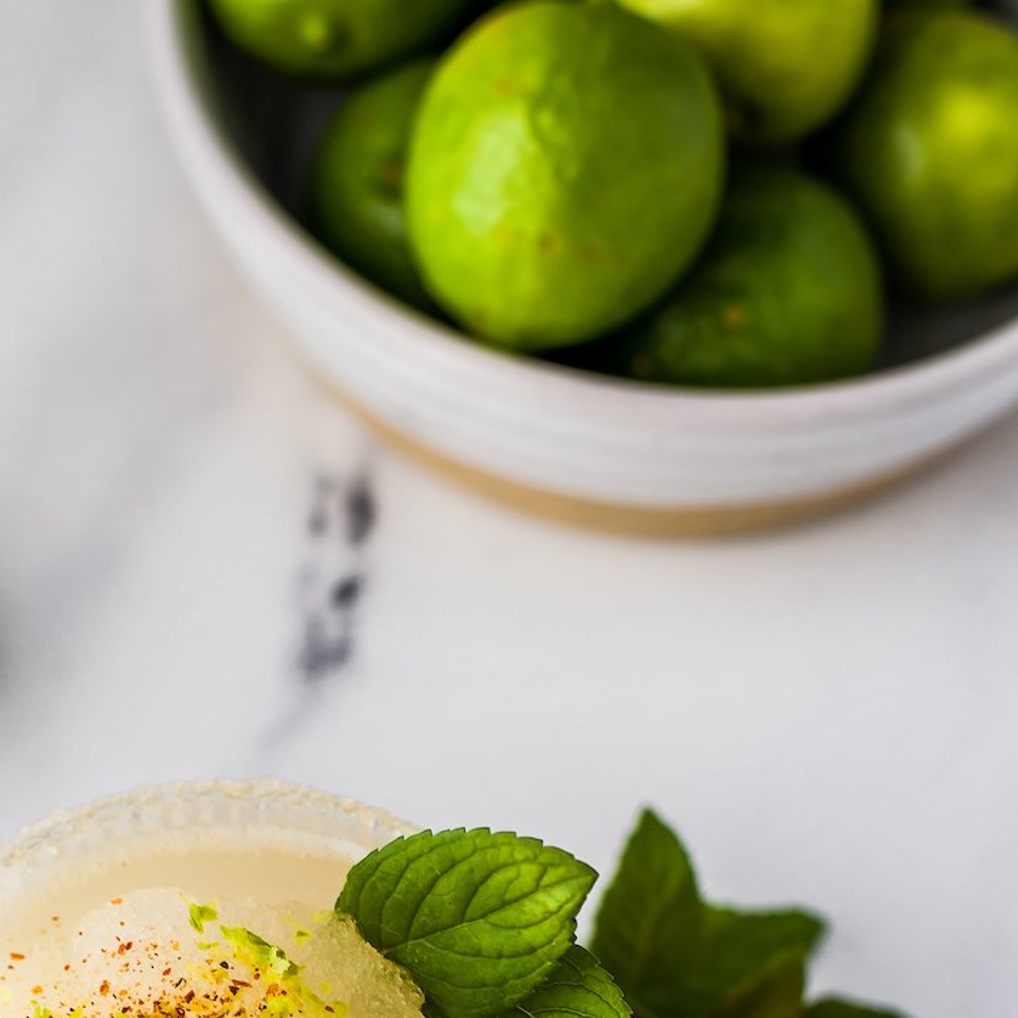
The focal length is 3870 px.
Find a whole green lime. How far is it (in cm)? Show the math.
Position in the image: (561, 171)
Edge pixels: (490, 341), (629, 16)
Apparent span = √((629 - 490)² + (341 - 16)²) = 353 px
Physical span ≈ 5.0 cm
Depth = focal length · physical span / apparent span = 3870 · 5.0 / 353 = 54.8 cm
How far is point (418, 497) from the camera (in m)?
0.608
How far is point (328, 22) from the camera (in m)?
0.579
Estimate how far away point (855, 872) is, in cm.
58.0
